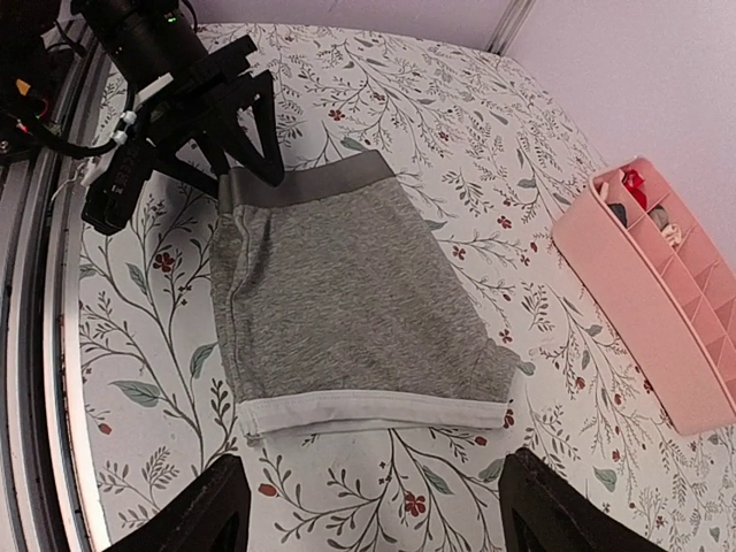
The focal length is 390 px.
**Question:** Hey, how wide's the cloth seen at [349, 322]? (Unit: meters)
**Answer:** 0.179

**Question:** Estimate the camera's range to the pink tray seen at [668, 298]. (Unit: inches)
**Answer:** 11.1

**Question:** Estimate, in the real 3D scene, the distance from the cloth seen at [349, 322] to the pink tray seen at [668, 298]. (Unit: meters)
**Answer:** 0.286

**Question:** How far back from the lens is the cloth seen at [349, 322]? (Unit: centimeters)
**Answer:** 26.2

